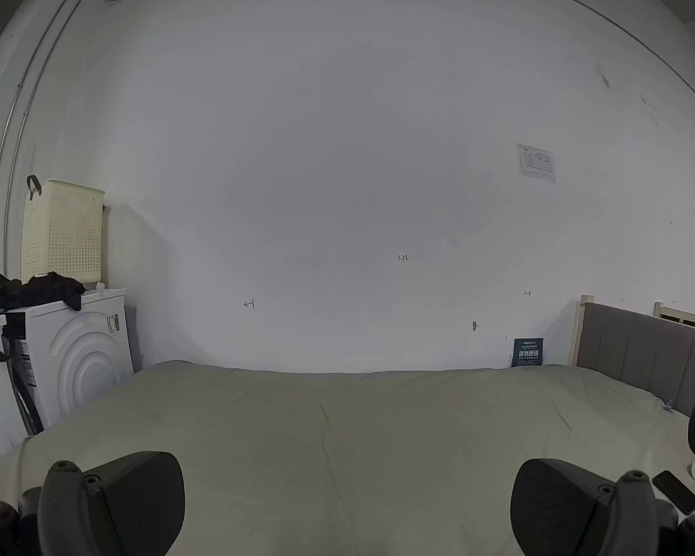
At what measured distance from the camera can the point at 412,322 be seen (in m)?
1.20

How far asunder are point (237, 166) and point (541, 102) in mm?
1551

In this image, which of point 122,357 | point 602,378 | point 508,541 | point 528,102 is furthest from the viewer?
point 528,102

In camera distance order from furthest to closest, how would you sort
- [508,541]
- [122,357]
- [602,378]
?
[122,357], [602,378], [508,541]

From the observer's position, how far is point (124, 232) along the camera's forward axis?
119.4cm

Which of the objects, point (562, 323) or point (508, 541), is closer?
point (508, 541)

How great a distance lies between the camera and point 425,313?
1.20m

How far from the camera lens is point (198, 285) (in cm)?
120.1

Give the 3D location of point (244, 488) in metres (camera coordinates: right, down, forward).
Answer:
(-0.200, 0.391, 0.434)

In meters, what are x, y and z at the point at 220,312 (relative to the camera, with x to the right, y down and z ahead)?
(-0.557, 0.138, 1.202)

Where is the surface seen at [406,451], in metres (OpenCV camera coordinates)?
(0.136, 0.392, 0.579)

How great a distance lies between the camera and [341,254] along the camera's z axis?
119.7 centimetres

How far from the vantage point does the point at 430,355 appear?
1203 millimetres

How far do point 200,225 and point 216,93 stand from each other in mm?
671

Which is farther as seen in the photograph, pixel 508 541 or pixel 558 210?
pixel 558 210

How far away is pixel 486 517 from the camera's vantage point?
352 mm

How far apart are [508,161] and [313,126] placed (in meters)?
0.89

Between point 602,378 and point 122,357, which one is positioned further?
point 122,357

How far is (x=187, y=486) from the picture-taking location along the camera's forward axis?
41.2cm

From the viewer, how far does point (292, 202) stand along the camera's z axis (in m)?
1.19

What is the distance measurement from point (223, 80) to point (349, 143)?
73.1 cm

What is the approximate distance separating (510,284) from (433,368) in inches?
20.35

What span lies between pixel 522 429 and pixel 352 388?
1.864ft
